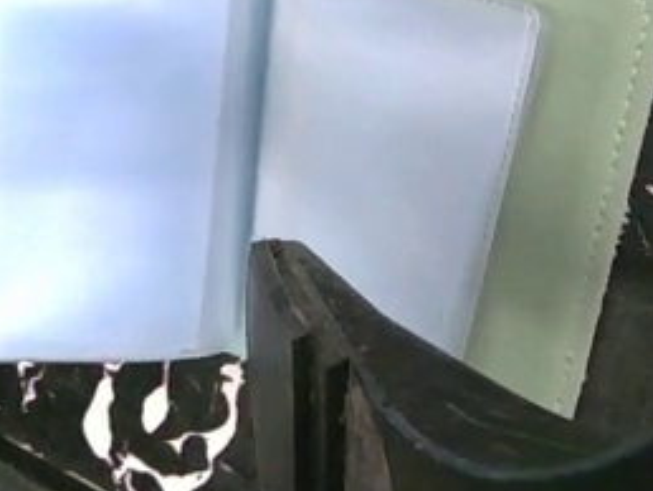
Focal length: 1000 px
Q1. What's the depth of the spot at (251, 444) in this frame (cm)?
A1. 25.0 centimetres

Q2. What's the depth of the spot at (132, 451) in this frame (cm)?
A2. 26.5 centimetres

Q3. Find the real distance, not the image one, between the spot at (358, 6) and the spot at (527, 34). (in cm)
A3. 3.2 centimetres

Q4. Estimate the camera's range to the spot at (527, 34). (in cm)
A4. 16.1 centimetres

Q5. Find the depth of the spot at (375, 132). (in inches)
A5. 7.2 inches

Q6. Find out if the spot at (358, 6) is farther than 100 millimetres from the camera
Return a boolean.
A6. true

